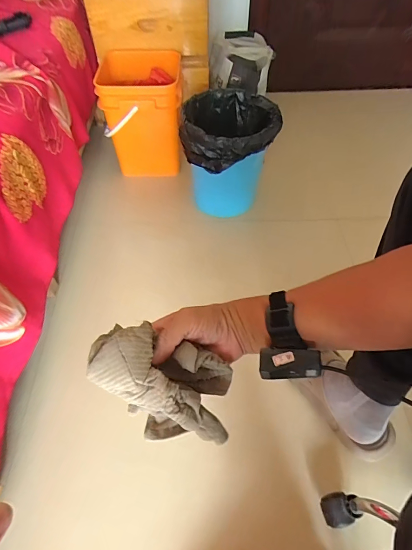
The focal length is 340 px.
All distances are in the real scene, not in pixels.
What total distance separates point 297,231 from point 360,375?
57.7 centimetres

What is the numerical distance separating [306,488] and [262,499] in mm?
87

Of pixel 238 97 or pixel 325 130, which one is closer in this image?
pixel 238 97

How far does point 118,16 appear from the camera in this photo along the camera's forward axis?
0.984 m

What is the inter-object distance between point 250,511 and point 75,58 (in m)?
1.184

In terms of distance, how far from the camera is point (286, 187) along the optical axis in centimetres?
104.4

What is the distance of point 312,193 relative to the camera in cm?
106.7

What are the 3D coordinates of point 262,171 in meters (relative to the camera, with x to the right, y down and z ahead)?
(0.166, -0.305, 1.019)

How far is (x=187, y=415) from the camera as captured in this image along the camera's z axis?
1.279 feet

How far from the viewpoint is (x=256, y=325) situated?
43.7cm

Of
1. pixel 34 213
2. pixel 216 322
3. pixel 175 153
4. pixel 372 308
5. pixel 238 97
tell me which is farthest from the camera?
pixel 175 153

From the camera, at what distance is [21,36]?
0.880 m

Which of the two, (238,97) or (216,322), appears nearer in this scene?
(216,322)

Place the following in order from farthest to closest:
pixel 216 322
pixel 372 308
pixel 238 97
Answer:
pixel 238 97, pixel 216 322, pixel 372 308

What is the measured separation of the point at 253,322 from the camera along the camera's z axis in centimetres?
44.0

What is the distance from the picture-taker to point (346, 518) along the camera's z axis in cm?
57.3

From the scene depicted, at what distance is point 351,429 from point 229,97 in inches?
34.48

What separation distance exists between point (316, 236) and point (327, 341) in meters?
0.735

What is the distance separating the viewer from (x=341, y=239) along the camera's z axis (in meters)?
1.082

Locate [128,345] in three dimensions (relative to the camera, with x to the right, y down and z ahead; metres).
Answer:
(-0.091, 0.083, 0.404)

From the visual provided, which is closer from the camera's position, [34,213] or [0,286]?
[0,286]

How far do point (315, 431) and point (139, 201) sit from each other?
0.863 m

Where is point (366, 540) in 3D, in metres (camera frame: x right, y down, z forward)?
(0.275, 0.454, 0.587)
